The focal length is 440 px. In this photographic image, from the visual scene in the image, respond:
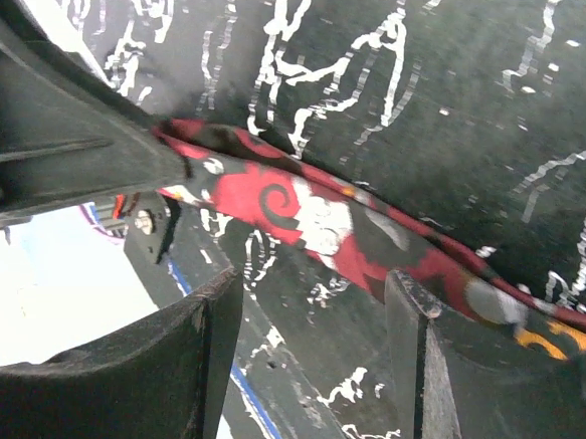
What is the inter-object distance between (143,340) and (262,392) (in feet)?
0.735

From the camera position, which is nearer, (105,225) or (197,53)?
(197,53)

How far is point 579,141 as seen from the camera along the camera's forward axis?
0.121 meters

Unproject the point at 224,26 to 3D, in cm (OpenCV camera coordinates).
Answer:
(-3.5, -10.1, 23.4)

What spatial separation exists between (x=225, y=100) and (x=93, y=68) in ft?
0.604

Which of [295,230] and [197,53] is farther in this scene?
[197,53]

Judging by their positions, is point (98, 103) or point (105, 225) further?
point (105, 225)

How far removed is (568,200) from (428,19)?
77 mm

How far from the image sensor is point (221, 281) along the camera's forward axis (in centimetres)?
13.2

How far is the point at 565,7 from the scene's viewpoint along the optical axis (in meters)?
0.117

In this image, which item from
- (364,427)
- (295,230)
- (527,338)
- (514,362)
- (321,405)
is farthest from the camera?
(321,405)

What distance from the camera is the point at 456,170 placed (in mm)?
152

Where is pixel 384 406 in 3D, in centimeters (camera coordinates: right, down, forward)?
(4.4, 9.0, 20.5)

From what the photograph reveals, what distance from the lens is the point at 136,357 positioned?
0.248 feet

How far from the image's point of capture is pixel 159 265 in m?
0.363

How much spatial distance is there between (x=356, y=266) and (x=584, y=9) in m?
0.116

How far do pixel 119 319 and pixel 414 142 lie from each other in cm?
40.0

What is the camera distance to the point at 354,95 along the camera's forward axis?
180 millimetres

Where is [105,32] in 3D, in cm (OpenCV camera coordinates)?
(-14.0, -14.0, 34.2)

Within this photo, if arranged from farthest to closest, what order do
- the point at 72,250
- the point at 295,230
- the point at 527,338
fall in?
the point at 72,250, the point at 295,230, the point at 527,338

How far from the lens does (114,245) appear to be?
427 mm

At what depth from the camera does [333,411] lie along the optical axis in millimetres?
235

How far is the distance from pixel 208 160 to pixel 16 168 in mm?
76
